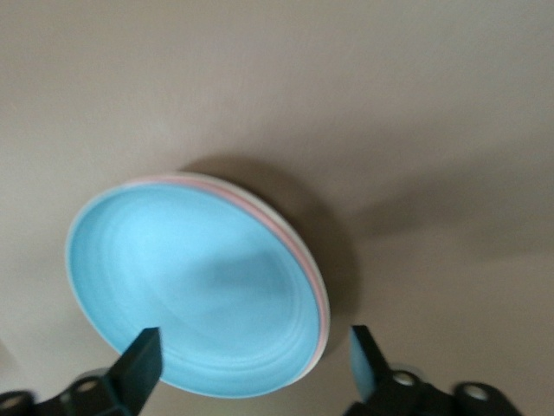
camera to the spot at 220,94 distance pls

Approximately 222 mm.

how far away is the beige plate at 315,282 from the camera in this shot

Approximately 206 mm.

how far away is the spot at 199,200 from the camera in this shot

Approximately 224 mm.

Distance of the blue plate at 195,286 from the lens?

Approximately 261 mm.

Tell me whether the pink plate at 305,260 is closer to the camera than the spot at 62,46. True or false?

True.

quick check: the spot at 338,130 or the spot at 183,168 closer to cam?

The spot at 338,130.

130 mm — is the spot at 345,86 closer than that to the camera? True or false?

False.

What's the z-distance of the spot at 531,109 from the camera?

Approximately 166 mm.

